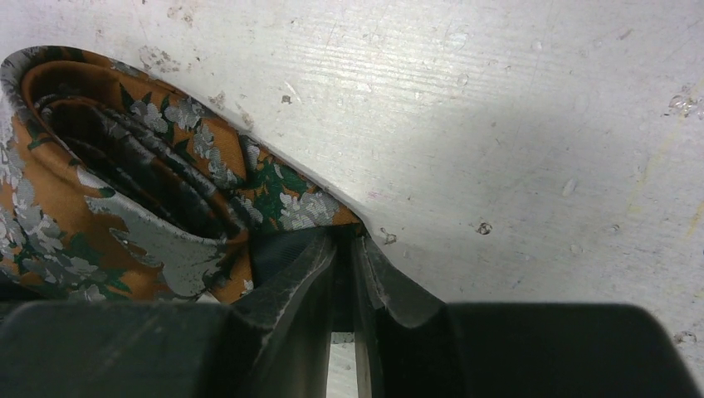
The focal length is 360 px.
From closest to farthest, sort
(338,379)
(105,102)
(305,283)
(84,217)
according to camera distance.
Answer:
(305,283)
(84,217)
(105,102)
(338,379)

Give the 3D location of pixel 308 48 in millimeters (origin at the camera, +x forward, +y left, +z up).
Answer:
(143, 16, 60)

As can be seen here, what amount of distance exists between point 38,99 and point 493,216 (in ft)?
0.56

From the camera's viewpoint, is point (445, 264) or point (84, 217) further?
point (445, 264)

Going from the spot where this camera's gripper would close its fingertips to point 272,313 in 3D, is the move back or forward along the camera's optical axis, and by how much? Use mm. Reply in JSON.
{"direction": "back", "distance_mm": 79}

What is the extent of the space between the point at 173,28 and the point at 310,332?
14.4 cm

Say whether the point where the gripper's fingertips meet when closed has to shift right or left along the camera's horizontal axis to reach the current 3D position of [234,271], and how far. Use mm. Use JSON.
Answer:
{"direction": "left", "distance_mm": 46}

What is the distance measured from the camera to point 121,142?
0.459ft

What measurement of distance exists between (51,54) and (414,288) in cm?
15.4

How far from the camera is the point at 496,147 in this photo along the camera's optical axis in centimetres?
13.1

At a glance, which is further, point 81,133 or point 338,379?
point 338,379

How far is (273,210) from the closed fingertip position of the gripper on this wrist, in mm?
32

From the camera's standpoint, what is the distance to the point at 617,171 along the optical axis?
0.401 feet

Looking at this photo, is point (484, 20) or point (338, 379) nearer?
point (484, 20)

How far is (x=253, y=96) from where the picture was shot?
0.15 meters

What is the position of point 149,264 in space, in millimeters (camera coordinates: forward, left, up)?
(131, 73, -24)

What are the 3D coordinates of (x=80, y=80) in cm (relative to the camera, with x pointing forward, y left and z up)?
(13.8, 10.4, 4.6)

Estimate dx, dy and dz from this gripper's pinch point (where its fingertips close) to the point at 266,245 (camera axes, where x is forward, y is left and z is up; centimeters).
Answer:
(0.5, 3.2, -0.2)

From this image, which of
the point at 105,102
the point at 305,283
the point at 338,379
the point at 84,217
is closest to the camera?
the point at 305,283

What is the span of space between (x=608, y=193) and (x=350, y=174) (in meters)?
0.09

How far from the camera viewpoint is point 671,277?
0.12 meters

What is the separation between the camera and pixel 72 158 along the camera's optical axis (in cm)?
11.5

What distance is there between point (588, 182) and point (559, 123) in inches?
0.90

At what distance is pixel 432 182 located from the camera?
140 millimetres

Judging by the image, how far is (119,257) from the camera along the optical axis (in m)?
0.13

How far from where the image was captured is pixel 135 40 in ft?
0.54

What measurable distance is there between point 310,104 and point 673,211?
0.444ft
